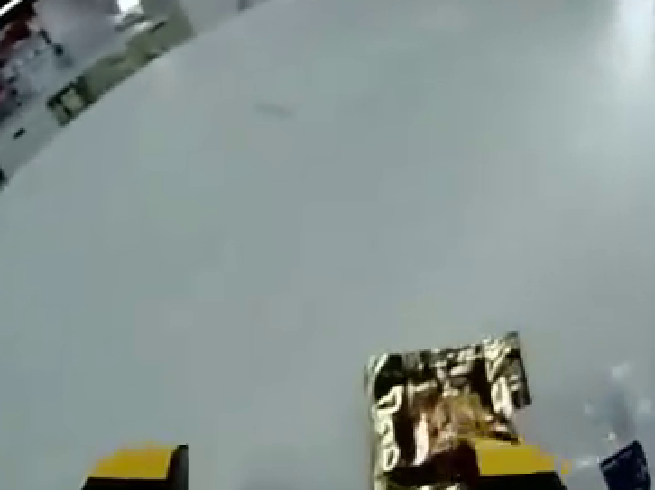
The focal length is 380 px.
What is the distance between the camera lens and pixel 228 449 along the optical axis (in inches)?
5.56

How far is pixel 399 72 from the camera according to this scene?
1.061ft

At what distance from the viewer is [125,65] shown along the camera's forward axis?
10.481ft

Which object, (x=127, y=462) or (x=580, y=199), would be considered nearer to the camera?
(x=127, y=462)

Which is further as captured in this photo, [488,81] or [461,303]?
[488,81]

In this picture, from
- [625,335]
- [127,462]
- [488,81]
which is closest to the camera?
[127,462]

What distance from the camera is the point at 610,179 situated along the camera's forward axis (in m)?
0.181

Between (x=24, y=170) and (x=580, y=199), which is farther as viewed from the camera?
(x=24, y=170)

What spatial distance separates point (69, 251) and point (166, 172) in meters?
0.116

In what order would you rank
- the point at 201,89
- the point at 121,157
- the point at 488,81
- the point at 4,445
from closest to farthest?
the point at 4,445
the point at 488,81
the point at 121,157
the point at 201,89

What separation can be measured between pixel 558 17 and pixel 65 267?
0.636 metres

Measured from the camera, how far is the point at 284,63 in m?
0.419

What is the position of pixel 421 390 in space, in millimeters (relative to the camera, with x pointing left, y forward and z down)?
(-35, 130, 53)

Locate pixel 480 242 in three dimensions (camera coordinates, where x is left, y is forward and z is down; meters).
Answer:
(-0.076, 0.178, -0.002)

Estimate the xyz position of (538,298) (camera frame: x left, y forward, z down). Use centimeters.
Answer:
(-9.4, 15.0, 2.1)

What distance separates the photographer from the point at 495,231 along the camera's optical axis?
0.180 meters

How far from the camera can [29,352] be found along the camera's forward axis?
218 millimetres

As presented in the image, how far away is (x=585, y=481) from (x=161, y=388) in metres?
0.195

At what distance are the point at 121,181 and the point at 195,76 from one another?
24.7 cm

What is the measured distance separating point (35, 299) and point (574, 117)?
17.96 inches

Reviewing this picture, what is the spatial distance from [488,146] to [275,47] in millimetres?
376

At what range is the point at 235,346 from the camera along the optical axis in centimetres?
17.6

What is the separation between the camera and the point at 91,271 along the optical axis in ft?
0.838
